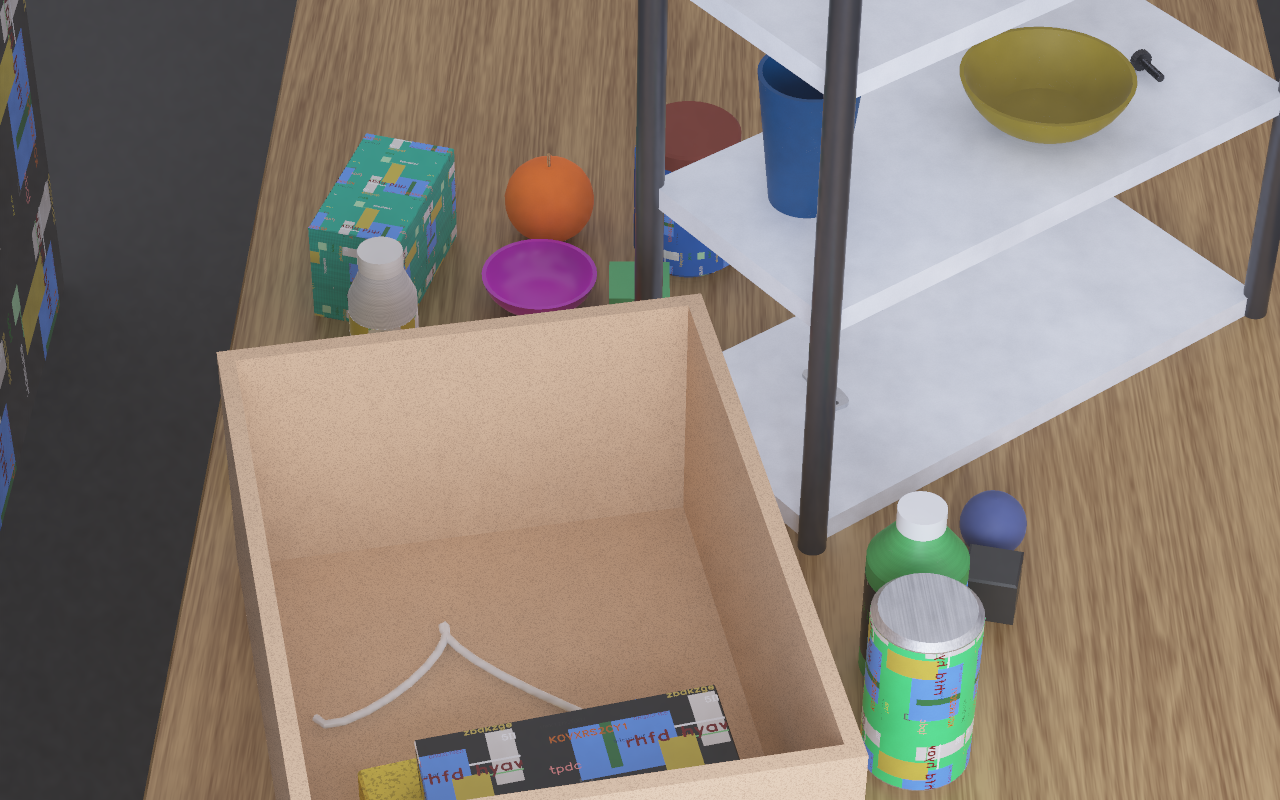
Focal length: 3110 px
- What's the camera's distance to the cube seen at (996,581)? Roughly is fine.
- about 193 cm
- What is the distance between the camera and the bolt seen at (1144,62)? Roughly is fine.
- about 208 cm
- Is the separation between the surface at (322,363) and the camera under 300 cm? Return a boolean.
- true
- Need the farther of the bowl seen at (539,276) and the can seen at (921,680) from the camera.
- the bowl
- What's the 3D distance the surface at (931,329) to the cube seen at (996,581)? Roughly is fine.
- about 27 cm
